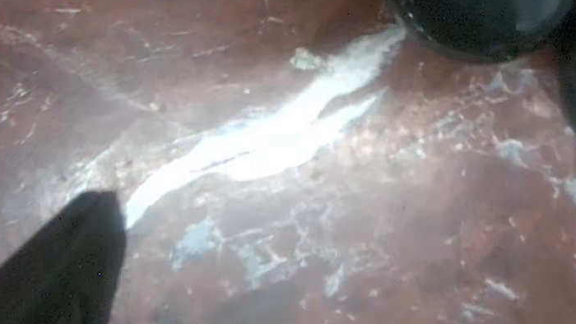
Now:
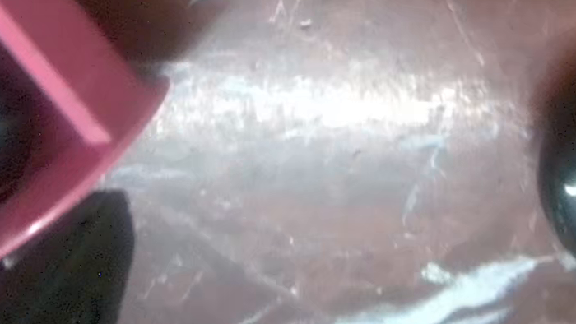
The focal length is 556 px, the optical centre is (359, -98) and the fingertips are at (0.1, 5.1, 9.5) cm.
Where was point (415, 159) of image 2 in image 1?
out of view
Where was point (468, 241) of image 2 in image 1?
[335, 16]
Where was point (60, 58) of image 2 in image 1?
out of view
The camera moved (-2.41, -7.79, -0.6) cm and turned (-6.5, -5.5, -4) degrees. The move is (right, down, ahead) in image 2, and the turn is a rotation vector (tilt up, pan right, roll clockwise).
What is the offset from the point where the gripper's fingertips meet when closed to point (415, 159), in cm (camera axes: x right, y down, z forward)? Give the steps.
Same point in image 1: out of view, so can't triangulate
Depth by eye ~ 15.3 cm
Right of the camera ~ 1.5 cm
Down from the camera ~ 6.6 cm
Offset = (right, down, depth) - fingertips = (1.5, 6.6, 15.3) - (0.1, 5.1, 9.5) = (1.4, 1.5, 5.8) cm
Is that point where the fingertips would close? no
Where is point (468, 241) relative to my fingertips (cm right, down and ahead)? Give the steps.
Same point in image 1: (335, 16)
Lens distortion: small
With the camera's turn undone = (335, 16) rotated by (6.5, 5.5, 4) degrees = (383, -49)
Disparity in y = -49 - 241 = -290 px
Pixels from centre = -49 - (-98) = 49 px
Depth = (focal length * move down - pixels from centre * move ahead) / disparity = (556 * (-7.79) - 49 * (-0.6)) / (-290) = (-4331.24 - (-29.4)) / (-290) = -4301.84 / (-290) = 14.8 cm
Right of the camera ~ 2.9 cm
Down from the camera ~ 8.4 cm
Offset = (right, down, depth) - fingertips = (2.9, 8.4, 14.8) - (0.1, 5.1, 9.5) = (2.8, 3.3, 5.3) cm
Is that point where the fingertips would close? no
